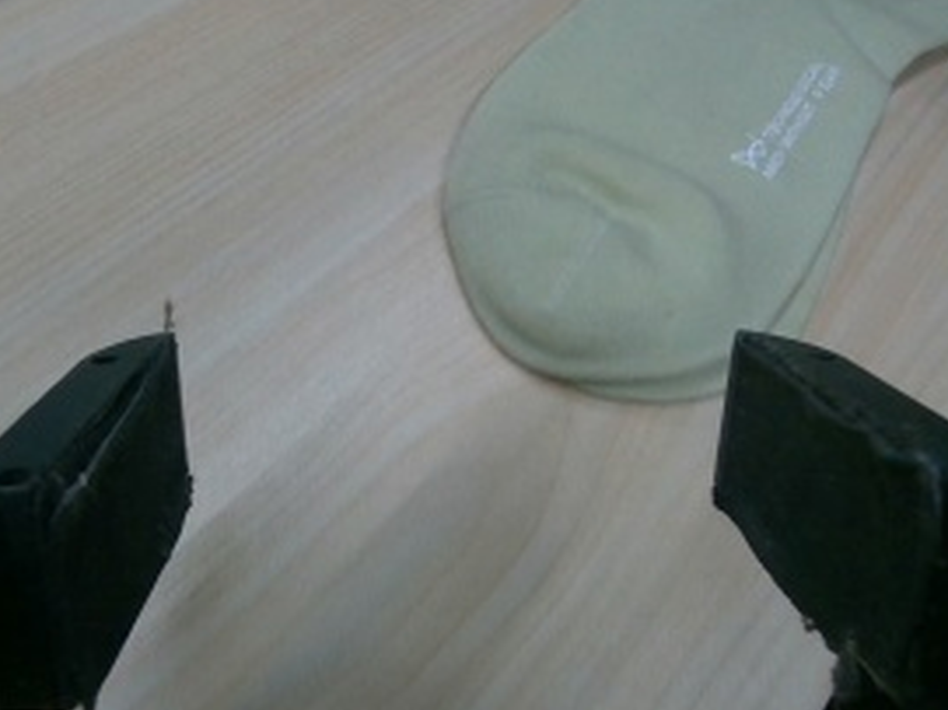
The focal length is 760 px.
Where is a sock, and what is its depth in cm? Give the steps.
Position in the image: (669, 127)
Edges: (542, 38), (840, 207)
Size in the image = √((840 - 542)² + (207 - 38)²) = 343 px
Actual size ≈ 8.1 cm
Distance = focal length × actual size / size in the image = 760 × 8.1 / 343 = 17.9 cm
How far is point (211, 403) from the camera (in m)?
0.129
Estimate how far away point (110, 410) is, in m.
0.077
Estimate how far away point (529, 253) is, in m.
0.154
